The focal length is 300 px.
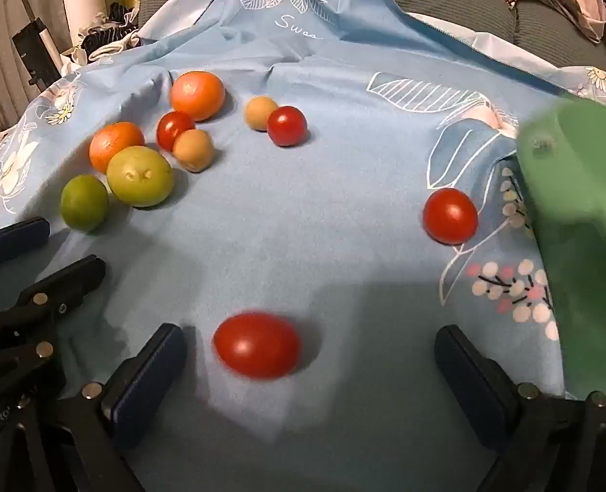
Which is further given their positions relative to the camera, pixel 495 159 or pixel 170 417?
pixel 495 159

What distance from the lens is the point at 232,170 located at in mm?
178

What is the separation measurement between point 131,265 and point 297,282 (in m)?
0.086

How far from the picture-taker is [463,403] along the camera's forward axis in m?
0.079

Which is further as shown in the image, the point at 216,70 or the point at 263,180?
the point at 216,70

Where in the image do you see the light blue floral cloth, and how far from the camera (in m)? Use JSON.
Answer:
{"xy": [311, 228], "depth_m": 0.150}

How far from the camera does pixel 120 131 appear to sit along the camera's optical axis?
0.521 ft

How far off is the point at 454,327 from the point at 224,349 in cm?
8.4

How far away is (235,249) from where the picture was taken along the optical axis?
5.56 inches

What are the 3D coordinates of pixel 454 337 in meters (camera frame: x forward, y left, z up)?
(0.094, -0.054, -0.033)

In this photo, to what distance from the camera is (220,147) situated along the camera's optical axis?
0.193m

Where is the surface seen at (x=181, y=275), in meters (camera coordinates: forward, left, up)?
(0.131, 0.057, -0.014)

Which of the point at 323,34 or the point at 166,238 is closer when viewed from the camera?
the point at 166,238

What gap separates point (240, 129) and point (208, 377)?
0.565 feet

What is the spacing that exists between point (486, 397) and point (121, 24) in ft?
2.696

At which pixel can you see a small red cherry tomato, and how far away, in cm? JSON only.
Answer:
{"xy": [257, 345], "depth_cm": 9.1}

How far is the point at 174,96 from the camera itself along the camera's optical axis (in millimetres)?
196

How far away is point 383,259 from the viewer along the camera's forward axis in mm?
138

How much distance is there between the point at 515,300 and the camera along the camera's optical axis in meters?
0.095
